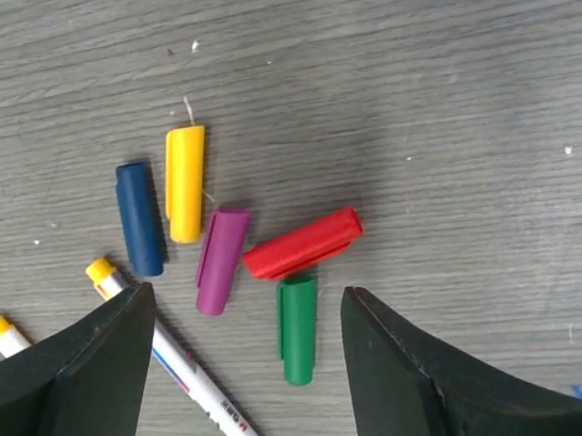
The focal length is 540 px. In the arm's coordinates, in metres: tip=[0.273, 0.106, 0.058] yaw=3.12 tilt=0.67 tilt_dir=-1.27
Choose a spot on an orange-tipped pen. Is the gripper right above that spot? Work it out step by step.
Orange-tipped pen: pixel (201, 388)
Going straight down, the gripper lands at: (272, 260)
Offset right in the picture ≈ -0.030 m
Offset up in the picture ≈ -0.056 m
Picture right, in the arm's axes = (cos(yaw), sin(yaw)) = (cos(3.12), sin(3.12)) = (-1.000, 0.022)
Picture up, in the arm's axes = (-sin(yaw), cos(yaw)) = (-0.022, -1.000)
Move = offset right × picture right + offset up × picture up = -0.030 × (-1.000, 0.022) + (-0.056) × (-0.022, -1.000) = (0.031, 0.055) m
Target = tip + move = (0.273, 0.106) + (0.031, 0.055) = (0.304, 0.161) m
Length of the move = √(0.031² + 0.055²) = 0.063 m
Lined up (within 0.02 m)? 0.063 ≥ 0.02, so no
